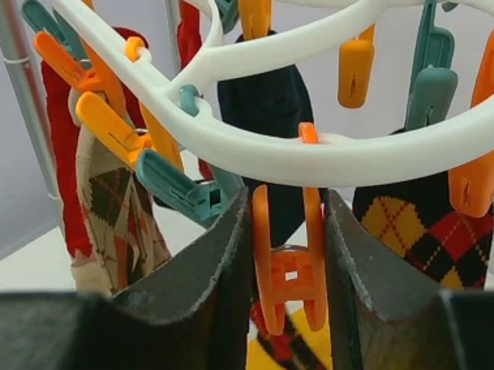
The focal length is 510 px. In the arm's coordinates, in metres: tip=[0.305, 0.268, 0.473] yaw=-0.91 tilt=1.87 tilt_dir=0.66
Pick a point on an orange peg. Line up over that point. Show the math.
Orange peg: at (286, 279)
Spot straight below the gripper: (288, 202)
Offset right in the picture ≈ -0.001 m
Offset up in the picture ≈ -0.008 m
Picture right, in the arm's axes = (cos(yaw), sin(yaw)) = (cos(-0.91), sin(-0.91)) = (0.614, -0.790)
Picture up, in the arm's axes = (-sin(yaw), cos(yaw)) = (0.790, 0.614)
Move = offset right * picture right + offset up * picture up = -0.001 * (0.614, -0.790) + (-0.008) * (0.790, 0.614) = (-0.007, -0.004) m
New position = tip + move = (0.305, 0.268) + (-0.007, -0.004) = (0.298, 0.264) m
Length of the move = sqrt((-0.007)^2 + (-0.004)^2) = 0.008 m
Lined up before the move (within 0.02 m)? 0.008 < 0.02, so yes
